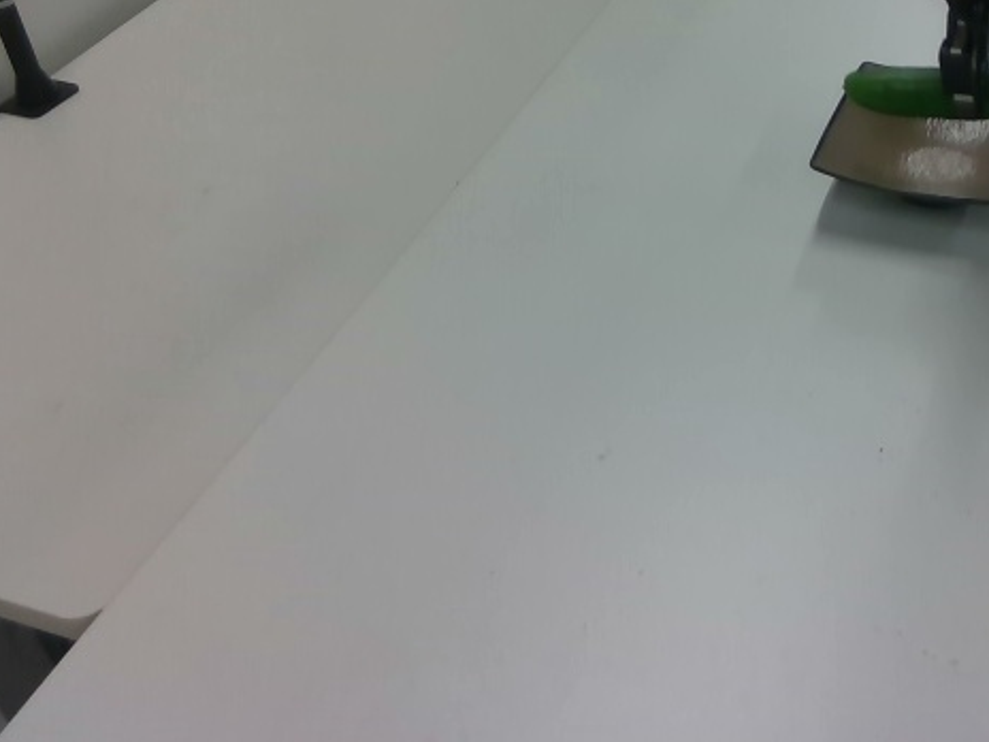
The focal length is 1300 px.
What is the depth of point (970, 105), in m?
1.132
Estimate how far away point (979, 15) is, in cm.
107.6
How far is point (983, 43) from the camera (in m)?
1.095
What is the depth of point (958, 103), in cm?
113.6
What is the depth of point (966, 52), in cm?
105.9
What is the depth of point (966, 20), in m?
1.072
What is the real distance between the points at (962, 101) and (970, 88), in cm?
3.8
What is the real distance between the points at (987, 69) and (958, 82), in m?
0.076
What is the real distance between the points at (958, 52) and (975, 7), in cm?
3.9
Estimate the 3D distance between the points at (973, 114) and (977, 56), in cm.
5.8
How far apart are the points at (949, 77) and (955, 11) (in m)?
0.056
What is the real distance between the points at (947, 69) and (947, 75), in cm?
0.9
